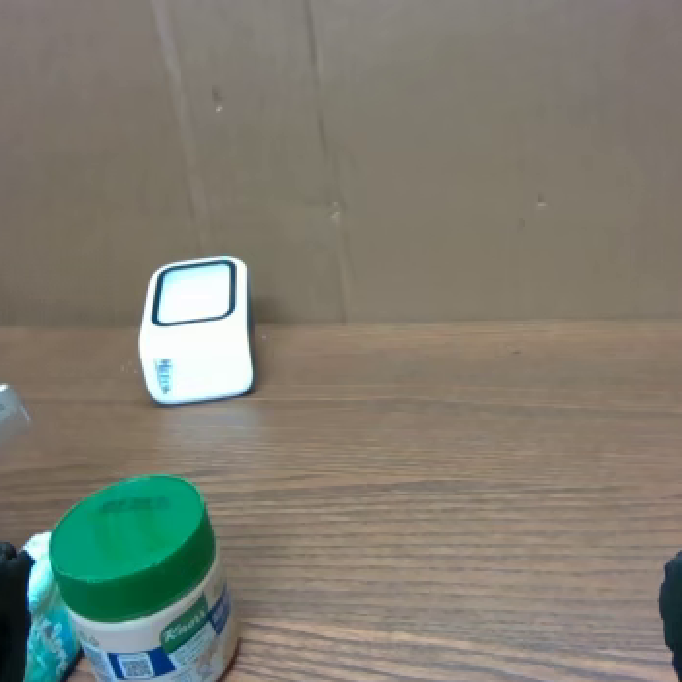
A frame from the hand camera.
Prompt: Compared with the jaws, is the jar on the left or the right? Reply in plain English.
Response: It's left for the jar.

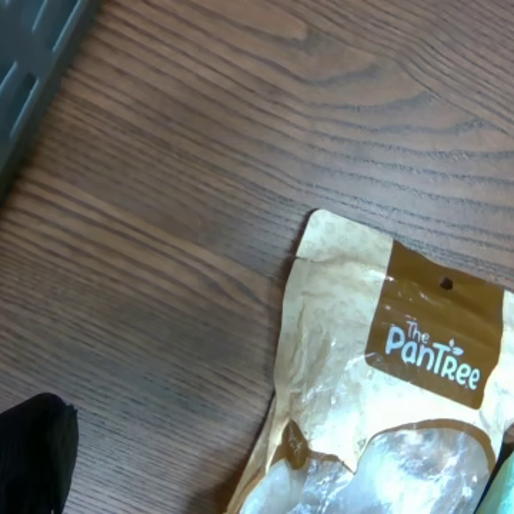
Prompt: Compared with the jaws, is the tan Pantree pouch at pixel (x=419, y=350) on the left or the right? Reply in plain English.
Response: It's right for the tan Pantree pouch at pixel (x=419, y=350).

